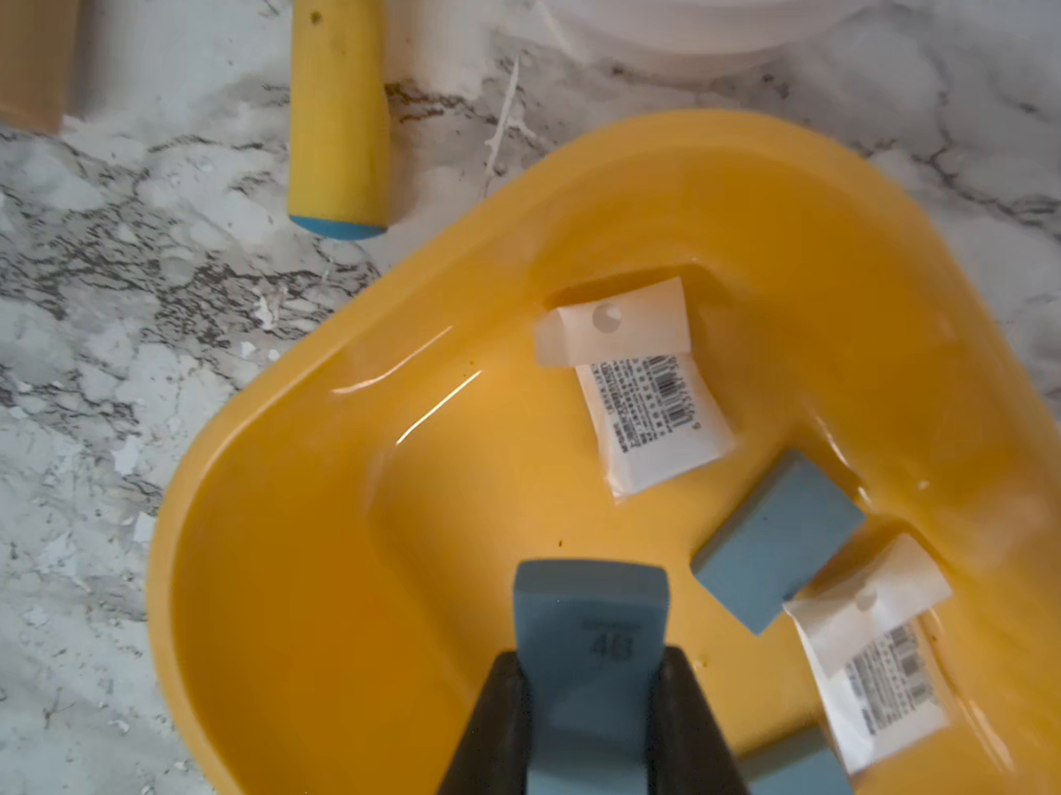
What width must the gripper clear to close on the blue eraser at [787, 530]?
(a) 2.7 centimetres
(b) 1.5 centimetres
a
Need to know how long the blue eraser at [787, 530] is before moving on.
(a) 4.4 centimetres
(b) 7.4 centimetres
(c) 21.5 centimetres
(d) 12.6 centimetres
a
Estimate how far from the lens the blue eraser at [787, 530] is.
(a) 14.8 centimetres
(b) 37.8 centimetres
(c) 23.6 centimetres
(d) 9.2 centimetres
a
